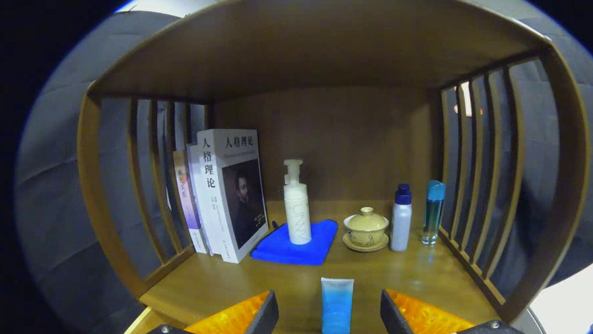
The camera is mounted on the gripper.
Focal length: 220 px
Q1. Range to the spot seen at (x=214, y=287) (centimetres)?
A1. 27.9 centimeters

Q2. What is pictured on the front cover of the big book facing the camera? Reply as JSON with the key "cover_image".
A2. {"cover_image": "portrait of a person on a dark background"}

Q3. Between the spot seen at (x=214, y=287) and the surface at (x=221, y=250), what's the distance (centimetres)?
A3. 8.9 centimeters

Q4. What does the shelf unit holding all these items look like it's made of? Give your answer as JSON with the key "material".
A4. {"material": "wood"}

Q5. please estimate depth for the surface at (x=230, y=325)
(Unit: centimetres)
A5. 8.1 centimeters

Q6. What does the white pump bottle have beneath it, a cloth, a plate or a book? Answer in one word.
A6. Cloth

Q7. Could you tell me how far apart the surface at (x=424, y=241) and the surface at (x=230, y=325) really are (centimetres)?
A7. 40.5 centimeters

